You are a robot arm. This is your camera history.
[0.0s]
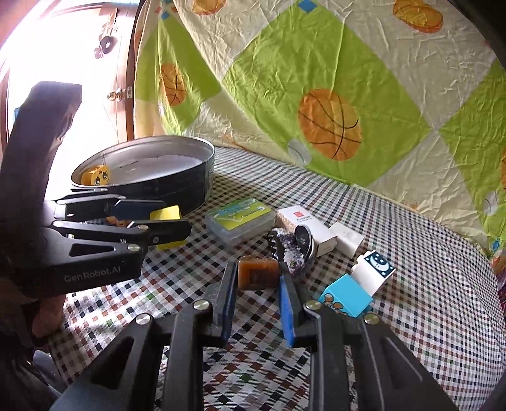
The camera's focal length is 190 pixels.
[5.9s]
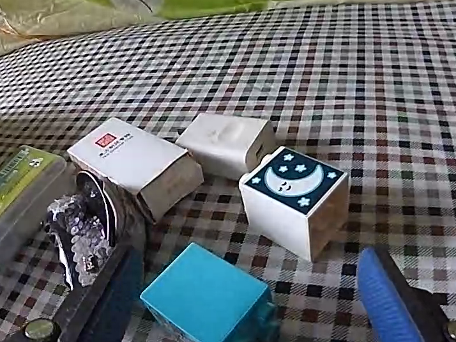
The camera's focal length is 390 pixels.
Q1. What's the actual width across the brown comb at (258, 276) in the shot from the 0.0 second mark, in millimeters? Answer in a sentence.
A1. To fit around the brown comb at (258, 276) in the shot from the 0.0 second mark, the fingers should spread 26 mm.

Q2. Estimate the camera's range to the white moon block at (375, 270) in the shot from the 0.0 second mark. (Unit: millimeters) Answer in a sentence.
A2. The white moon block at (375, 270) in the shot from the 0.0 second mark has a depth from the camera of 169 mm.

